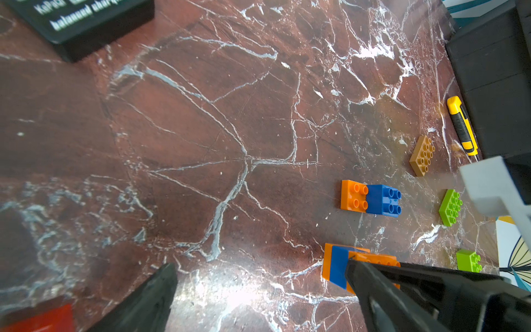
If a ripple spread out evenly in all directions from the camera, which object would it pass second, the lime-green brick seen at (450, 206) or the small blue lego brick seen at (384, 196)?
the lime-green brick
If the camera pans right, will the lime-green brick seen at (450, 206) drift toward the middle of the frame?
yes
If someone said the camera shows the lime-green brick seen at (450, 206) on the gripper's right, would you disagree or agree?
agree
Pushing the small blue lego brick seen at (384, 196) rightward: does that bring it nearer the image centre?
no
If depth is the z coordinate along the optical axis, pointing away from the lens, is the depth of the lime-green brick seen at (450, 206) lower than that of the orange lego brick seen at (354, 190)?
no
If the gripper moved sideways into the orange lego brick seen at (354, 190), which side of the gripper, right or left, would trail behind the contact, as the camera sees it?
left
